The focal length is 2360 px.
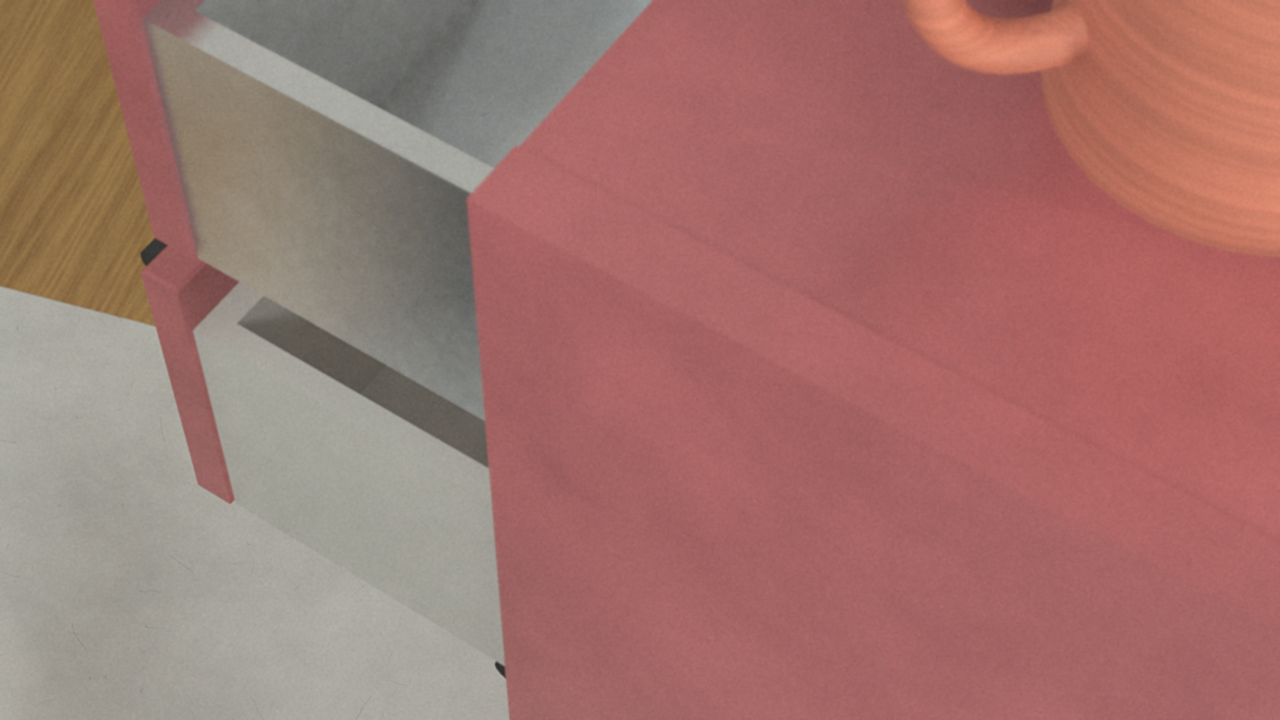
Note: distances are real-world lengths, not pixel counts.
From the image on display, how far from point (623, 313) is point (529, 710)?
190 millimetres

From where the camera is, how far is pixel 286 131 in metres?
0.508

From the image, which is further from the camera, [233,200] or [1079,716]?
[233,200]

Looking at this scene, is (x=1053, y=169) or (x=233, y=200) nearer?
(x=1053, y=169)

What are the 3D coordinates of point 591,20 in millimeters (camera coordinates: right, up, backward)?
(-13, 89, -621)

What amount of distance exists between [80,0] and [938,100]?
1932mm

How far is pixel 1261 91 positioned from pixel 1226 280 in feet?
0.139

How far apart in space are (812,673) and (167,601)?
65.6 cm

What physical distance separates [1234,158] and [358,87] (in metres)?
0.253

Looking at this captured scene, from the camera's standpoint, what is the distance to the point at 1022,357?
0.414 m

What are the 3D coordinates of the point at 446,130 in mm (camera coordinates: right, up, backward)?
(-49, 58, -599)

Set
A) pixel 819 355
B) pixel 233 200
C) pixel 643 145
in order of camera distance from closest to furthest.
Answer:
1. pixel 819 355
2. pixel 643 145
3. pixel 233 200

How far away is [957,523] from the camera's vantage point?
415 millimetres

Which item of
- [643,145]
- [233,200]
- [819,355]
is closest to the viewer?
[819,355]

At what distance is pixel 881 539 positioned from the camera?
0.434m

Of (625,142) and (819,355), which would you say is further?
(625,142)

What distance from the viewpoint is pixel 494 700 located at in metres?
1.063

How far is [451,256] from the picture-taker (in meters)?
0.505

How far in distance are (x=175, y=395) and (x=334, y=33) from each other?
0.127 meters

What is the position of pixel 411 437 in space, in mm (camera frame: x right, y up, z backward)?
(-57, -19, -592)

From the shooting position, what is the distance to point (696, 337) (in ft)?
1.383

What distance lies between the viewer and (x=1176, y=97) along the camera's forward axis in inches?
15.98

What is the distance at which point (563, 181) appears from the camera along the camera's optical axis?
0.436 m
